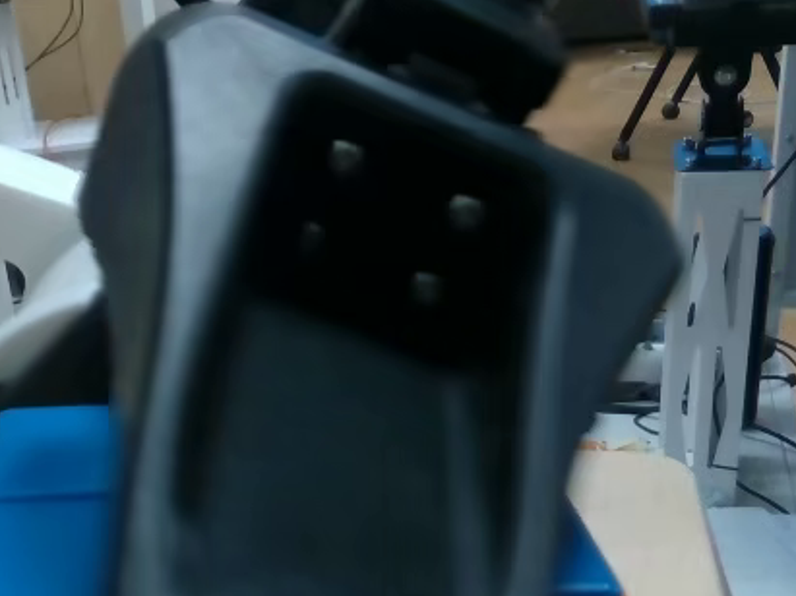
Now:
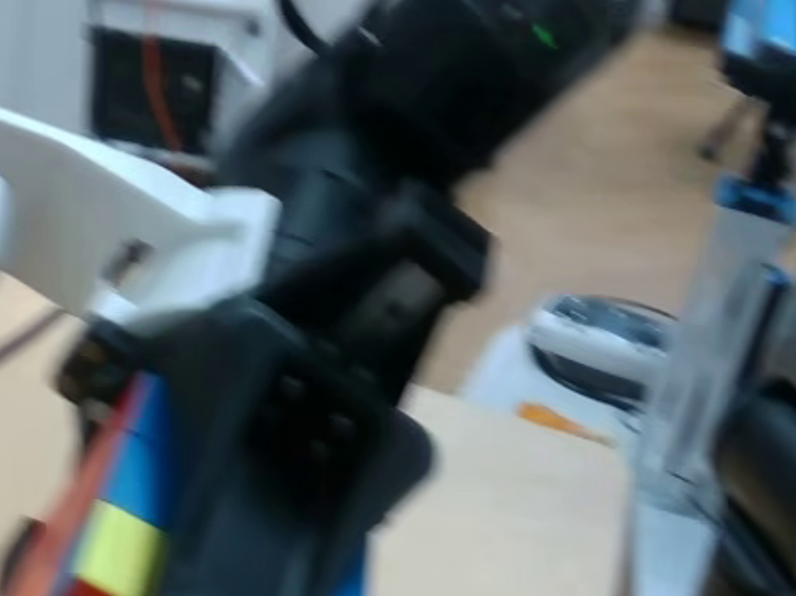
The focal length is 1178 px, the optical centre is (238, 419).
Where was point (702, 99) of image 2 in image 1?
[600, 107]
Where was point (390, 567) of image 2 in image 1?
out of view
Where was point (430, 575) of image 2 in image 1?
out of view
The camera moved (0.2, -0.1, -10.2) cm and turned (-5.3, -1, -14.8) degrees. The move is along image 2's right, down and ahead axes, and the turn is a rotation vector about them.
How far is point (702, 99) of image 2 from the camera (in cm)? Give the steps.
Match in image 1: (600, 107)
Lens distortion: small
Corrected for the turn = (600, 107) rotated by (5.3, 1, 14.8) degrees = (716, 96)
Parallax in x = 716 - 702 = 14 px
Pixels from centre = 716 - 238 = 478 px
Depth = (focal length * move right - pixels from centre * move ahead) / parallax = (1178 * 0.2 - 478 * (-10.2)) / 14 = (235.6 - (-4875.6)) / 14 = 5111.2 / 14 = 365.1 cm
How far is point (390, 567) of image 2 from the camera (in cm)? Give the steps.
Match in image 1: out of view, so can't triangulate
Estimated depth: about 63.8 cm
